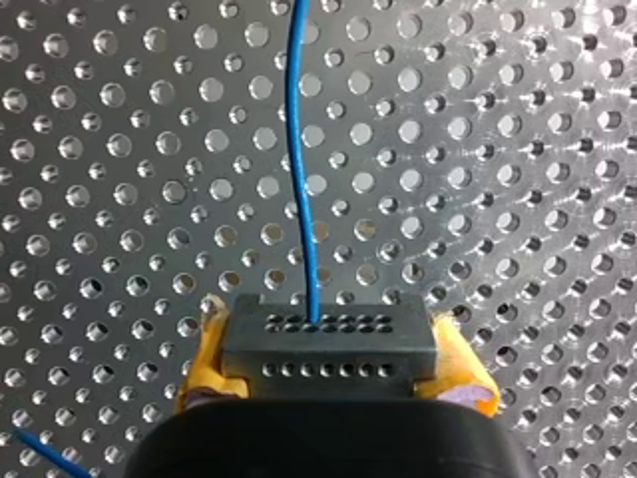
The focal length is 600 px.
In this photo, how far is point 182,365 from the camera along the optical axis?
0.268 metres

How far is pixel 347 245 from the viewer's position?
25.7cm

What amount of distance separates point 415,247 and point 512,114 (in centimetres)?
6.7

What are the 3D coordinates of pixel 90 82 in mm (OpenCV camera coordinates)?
(-92, -63, 244)

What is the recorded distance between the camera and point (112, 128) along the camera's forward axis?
247 mm

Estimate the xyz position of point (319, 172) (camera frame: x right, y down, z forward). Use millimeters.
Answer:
(0, -28, 251)

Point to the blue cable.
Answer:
(297, 170)

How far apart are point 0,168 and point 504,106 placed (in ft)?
0.685

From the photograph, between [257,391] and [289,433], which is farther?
[257,391]

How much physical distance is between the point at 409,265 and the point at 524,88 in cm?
8.6

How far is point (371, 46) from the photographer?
9.47 inches

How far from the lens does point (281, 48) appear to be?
241 mm

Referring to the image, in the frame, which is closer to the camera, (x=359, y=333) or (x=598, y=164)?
(x=359, y=333)

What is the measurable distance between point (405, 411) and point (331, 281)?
18.1 cm

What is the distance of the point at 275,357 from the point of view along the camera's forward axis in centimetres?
11.4

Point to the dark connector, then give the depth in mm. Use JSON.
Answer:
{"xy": [327, 345], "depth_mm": 115}

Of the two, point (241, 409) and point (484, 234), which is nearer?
point (241, 409)

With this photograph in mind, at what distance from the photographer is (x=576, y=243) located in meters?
0.259

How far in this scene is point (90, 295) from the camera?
262 millimetres
